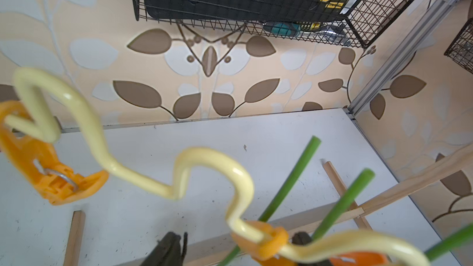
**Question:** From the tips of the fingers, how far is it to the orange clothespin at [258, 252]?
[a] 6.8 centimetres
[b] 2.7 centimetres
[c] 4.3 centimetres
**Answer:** b

